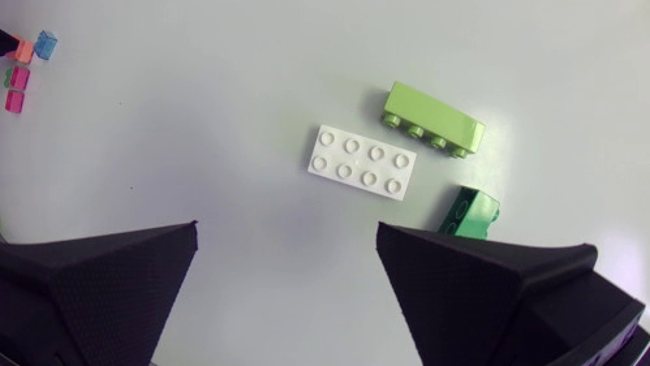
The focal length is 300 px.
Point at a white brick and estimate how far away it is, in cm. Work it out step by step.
Position in the image: (361, 163)
Endpoints: (313, 147), (410, 178)
Apparent span = √((410 − 313)² + (178 − 147)²) = 102 px
Actual span ≈ 6.3 cm
Distance = focal length × actual span ÷ apparent span = 300 × 6.3 ÷ 102 = 18.5 cm
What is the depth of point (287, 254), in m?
0.207
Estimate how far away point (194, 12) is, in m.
0.230
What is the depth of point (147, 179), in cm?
23.7
